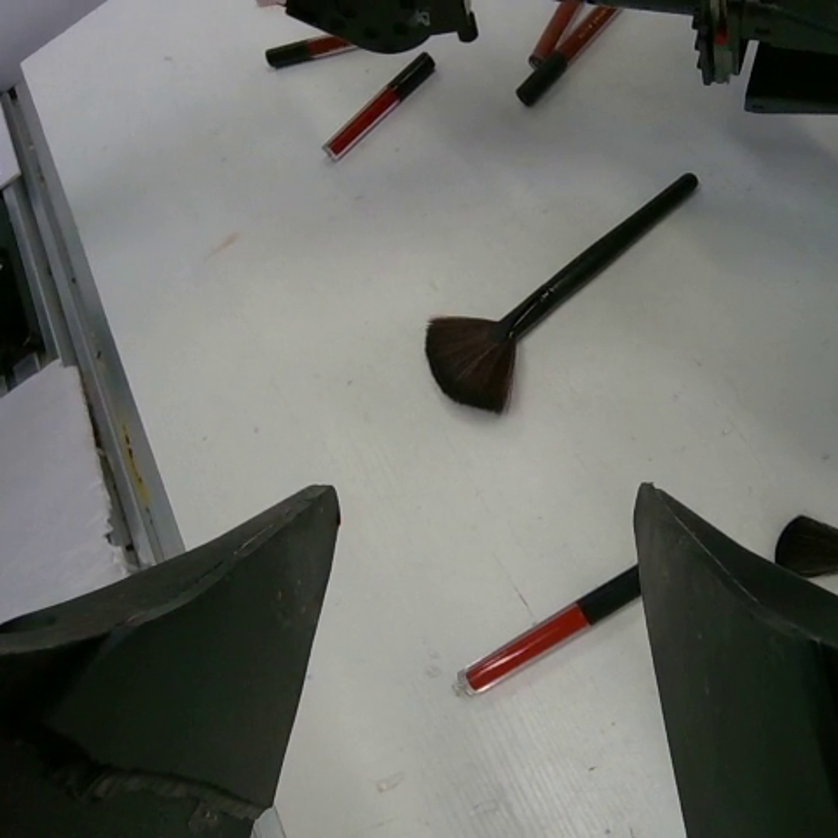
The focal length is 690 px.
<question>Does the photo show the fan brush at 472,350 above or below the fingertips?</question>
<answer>The fan brush at 472,350 appears above the fingertips in the photo.</answer>
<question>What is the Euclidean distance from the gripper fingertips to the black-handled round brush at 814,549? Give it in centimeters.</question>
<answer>Close to 20.5 cm.</answer>
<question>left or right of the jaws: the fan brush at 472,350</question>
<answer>For the fan brush at 472,350, it's left.</answer>
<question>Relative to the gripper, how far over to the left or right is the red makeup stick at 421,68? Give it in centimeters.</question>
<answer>It's 6.4 cm left.</answer>
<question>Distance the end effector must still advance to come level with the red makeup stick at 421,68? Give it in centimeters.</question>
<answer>Around 43.2 cm to go.</answer>
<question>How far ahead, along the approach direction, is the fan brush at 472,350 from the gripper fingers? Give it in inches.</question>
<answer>Approximately 7.7 in.</answer>
